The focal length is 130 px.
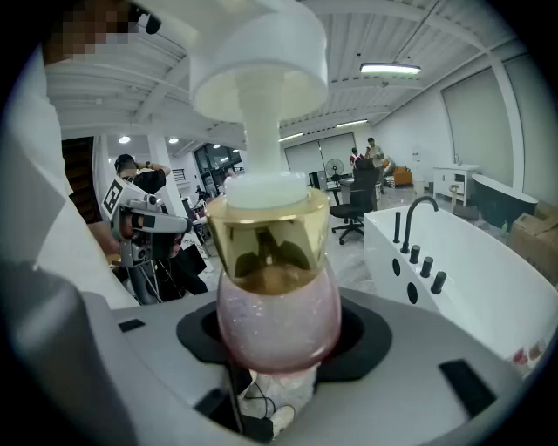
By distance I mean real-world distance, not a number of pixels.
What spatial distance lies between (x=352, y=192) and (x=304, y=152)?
547.3 cm

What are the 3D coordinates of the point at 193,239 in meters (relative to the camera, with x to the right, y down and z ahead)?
(-1.286, 0.248, 1.715)

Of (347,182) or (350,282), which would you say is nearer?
(350,282)

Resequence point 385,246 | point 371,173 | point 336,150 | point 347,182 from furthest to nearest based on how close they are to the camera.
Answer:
point 336,150 → point 347,182 → point 371,173 → point 385,246

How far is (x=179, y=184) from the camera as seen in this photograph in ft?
24.146

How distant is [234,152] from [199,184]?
3357 millimetres

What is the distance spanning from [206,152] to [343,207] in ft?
29.532

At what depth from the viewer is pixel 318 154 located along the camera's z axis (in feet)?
19.334

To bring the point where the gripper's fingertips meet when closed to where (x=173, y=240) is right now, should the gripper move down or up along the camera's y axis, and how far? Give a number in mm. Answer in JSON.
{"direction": "up", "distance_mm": 23}

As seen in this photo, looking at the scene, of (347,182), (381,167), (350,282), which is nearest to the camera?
(350,282)

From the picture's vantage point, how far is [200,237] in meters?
2.526

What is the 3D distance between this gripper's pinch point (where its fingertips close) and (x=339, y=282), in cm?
137.5

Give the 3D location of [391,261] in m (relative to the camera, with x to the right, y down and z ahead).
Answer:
(0.712, 0.252, 0.695)

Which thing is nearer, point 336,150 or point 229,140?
point 229,140

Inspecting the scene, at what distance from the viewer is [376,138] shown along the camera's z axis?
4782 millimetres

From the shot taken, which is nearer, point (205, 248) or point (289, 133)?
point (205, 248)

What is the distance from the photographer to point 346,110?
3.406 m

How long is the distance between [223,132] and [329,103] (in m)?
3.114

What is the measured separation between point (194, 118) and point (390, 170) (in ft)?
20.838

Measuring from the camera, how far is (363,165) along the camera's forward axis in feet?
5.835

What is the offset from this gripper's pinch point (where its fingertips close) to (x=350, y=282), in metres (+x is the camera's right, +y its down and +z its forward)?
(0.692, 0.542, 1.059)

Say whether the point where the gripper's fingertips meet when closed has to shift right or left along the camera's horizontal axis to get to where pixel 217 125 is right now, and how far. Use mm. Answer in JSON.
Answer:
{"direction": "left", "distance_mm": 1595}

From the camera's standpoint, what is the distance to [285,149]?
238.95 inches

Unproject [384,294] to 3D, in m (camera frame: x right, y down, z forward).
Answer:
(0.802, 0.557, 0.792)

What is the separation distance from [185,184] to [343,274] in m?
10.342

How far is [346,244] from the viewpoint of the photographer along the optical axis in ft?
5.847

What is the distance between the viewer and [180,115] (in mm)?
1753
